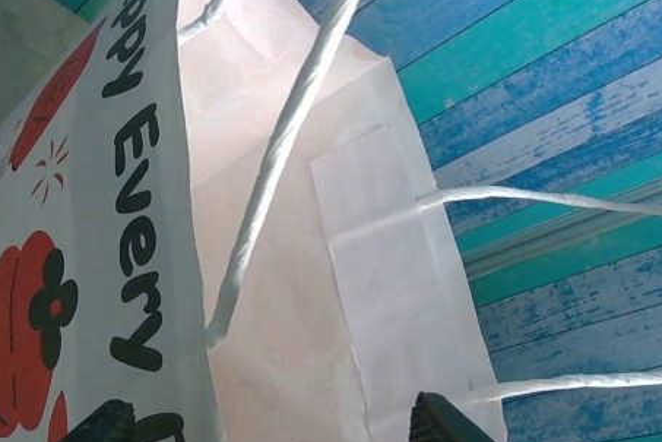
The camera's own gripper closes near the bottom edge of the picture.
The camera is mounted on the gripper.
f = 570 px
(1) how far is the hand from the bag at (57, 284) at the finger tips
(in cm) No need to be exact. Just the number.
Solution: 8
